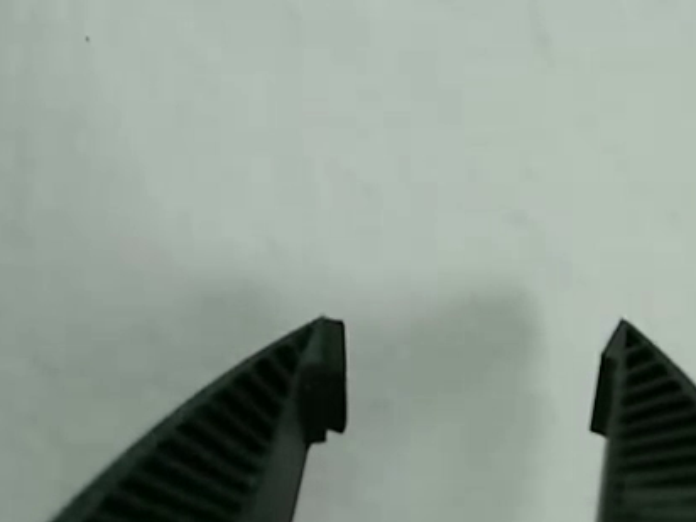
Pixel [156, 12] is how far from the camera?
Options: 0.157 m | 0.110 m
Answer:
0.157 m
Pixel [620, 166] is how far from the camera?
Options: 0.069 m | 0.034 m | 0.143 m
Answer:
0.143 m
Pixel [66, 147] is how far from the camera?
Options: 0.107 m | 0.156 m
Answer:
0.156 m
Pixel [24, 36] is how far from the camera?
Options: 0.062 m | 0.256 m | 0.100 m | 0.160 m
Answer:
0.160 m
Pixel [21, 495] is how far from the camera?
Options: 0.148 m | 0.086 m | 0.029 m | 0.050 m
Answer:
0.148 m
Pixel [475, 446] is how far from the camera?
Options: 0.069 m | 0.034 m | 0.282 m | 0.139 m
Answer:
0.139 m
